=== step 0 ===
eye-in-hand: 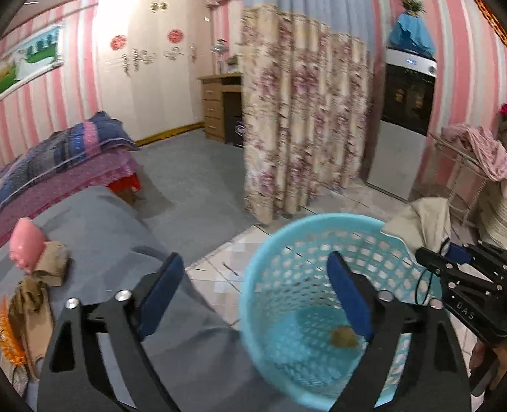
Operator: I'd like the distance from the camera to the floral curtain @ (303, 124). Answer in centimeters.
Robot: Approximately 77.1 cm
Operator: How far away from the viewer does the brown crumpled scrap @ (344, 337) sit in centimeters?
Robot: Approximately 29.4 cm
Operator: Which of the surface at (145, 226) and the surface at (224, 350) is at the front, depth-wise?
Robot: The surface at (224, 350)
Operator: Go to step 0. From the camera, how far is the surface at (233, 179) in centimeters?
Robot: Approximately 143.1 cm
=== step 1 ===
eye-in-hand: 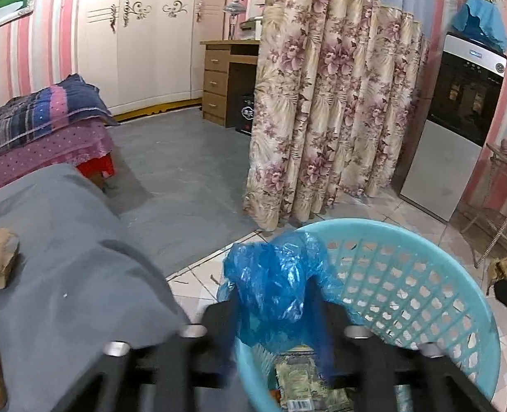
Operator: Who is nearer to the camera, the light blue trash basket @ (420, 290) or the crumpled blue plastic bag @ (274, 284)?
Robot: The crumpled blue plastic bag
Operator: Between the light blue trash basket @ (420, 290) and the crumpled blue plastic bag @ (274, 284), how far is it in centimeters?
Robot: Approximately 25.1 cm
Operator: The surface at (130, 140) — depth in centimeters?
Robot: Approximately 181.8 cm
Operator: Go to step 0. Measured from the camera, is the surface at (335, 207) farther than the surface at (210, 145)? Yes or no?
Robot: No
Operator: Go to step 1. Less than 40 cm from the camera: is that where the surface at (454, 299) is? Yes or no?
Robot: Yes
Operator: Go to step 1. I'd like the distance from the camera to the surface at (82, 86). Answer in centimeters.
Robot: Approximately 110.8 cm
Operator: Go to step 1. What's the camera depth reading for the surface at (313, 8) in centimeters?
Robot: Approximately 54.8 cm
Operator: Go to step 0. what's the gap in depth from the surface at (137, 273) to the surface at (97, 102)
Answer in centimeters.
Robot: Approximately 171.8 cm
